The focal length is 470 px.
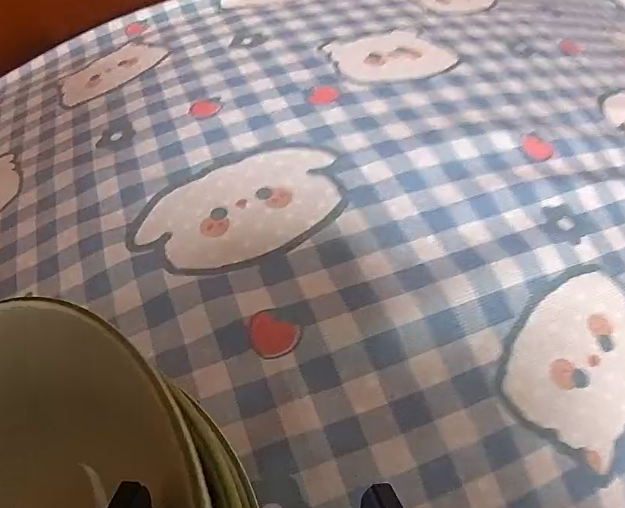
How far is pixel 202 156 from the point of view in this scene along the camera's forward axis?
0.277 metres

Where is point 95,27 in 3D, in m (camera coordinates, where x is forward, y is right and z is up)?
(0.425, -0.216, 0.260)

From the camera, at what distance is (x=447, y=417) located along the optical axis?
177 millimetres

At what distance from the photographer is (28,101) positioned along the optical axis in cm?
35.8

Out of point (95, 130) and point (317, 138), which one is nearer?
point (317, 138)

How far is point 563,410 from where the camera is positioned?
176 mm

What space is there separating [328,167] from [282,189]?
30 millimetres

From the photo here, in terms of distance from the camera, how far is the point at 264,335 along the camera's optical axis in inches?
7.94

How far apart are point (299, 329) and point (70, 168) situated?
200 mm

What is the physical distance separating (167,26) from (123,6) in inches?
2.94

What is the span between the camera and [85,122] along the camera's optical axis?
0.318 metres

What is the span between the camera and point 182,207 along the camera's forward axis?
252mm

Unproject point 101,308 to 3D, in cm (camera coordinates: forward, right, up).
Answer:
(21.5, -10.5, -2.4)

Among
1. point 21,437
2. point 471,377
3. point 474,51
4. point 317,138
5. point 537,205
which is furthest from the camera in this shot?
point 474,51

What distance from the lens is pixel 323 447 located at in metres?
0.171

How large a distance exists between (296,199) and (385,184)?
0.162 feet

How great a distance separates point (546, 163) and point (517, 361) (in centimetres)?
14.3

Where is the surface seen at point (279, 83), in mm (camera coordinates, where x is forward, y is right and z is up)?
(321, -20, 125)

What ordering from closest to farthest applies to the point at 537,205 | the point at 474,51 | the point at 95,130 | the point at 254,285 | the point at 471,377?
the point at 471,377, the point at 254,285, the point at 537,205, the point at 95,130, the point at 474,51

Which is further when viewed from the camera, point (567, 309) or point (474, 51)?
point (474, 51)

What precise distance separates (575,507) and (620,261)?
0.138 metres

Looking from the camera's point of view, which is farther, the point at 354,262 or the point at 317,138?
the point at 317,138

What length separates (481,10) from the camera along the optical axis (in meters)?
0.408
